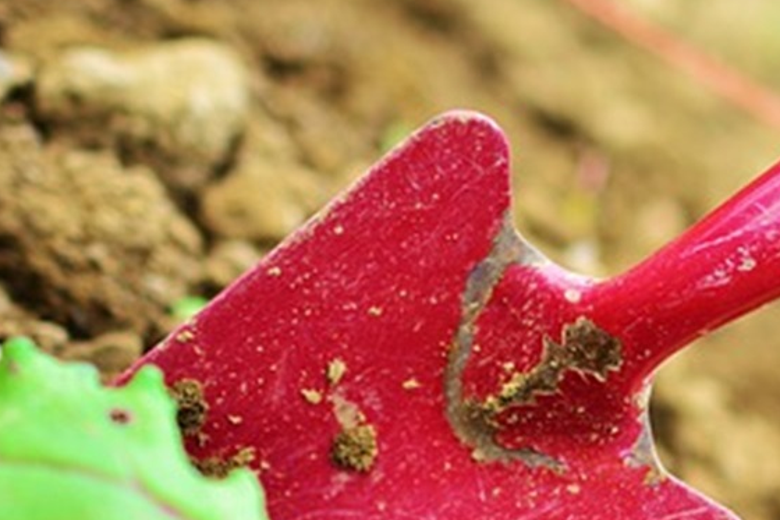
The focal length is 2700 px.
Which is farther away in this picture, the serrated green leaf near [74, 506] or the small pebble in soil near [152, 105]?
small pebble in soil
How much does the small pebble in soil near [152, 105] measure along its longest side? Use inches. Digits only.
1.8
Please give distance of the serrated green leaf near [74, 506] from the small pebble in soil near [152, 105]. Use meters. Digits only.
0.229
